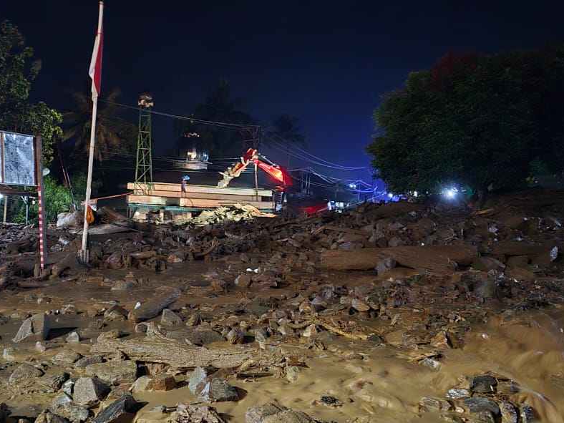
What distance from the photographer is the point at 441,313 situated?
5596 mm

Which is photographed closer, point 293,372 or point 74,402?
point 74,402

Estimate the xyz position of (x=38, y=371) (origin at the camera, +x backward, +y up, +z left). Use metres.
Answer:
(-3.55, -1.30, 1.98)

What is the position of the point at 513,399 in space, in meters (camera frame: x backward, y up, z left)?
(-3.42, -1.32, -1.62)

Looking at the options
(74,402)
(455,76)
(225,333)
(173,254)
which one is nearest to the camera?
(74,402)

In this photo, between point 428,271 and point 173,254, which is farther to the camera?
point 173,254

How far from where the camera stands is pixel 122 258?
31.9ft

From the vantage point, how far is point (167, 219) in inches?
1062

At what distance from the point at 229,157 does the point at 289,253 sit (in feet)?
119

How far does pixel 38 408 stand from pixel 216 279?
4.69 metres

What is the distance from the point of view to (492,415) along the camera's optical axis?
3158 millimetres

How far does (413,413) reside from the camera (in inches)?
126

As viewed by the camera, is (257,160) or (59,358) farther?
(257,160)

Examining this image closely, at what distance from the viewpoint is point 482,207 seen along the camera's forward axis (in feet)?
51.7

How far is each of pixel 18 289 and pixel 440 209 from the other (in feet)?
44.1

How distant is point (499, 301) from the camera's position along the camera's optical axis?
6234 millimetres

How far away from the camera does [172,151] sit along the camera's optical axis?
146 feet

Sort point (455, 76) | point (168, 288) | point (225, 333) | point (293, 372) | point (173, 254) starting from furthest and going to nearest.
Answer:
point (455, 76) → point (173, 254) → point (168, 288) → point (225, 333) → point (293, 372)

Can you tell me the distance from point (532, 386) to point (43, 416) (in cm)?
352

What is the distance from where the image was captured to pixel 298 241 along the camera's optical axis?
12.2 metres

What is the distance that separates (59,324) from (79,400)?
2473mm

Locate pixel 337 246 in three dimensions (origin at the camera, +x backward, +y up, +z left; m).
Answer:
(-10.55, -0.79, -1.22)

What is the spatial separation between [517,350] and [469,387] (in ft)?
3.89
